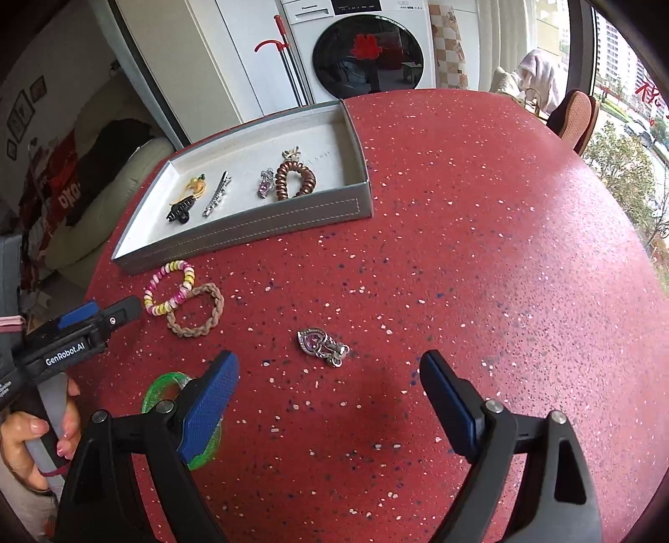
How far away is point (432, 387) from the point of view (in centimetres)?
9.6

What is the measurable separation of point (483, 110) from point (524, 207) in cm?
23.0

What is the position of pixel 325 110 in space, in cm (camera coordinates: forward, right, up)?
(29.2, -0.3, 23.9)

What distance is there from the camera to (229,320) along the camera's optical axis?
0.601 feet

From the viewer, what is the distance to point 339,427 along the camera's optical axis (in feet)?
0.427

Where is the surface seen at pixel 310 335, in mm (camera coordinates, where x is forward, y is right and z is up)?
(158, -11, -31)

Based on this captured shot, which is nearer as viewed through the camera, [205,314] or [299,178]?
[205,314]

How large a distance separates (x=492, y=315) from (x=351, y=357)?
0.095 meters

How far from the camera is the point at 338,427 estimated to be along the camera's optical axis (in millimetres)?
130

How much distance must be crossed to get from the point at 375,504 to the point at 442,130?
37.0cm

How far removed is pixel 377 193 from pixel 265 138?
0.216 m

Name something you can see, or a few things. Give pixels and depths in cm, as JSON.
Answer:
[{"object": "heart pendant", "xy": [322, 342], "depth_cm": 15.3}, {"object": "red table", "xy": [480, 233], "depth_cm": 17.2}]

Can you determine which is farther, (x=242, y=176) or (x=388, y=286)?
(x=242, y=176)

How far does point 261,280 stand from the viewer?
195 mm

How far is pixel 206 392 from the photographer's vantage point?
8.0cm

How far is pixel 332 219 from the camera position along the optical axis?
202 millimetres

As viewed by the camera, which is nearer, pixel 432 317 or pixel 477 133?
pixel 432 317

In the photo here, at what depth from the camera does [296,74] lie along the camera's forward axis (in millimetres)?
729
